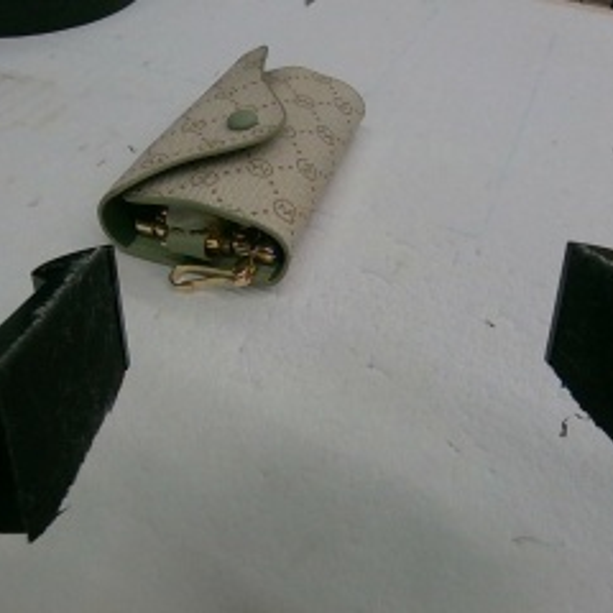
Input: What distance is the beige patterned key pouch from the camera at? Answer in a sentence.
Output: I'd estimate 178mm.
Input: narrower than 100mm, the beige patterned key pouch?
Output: Yes.
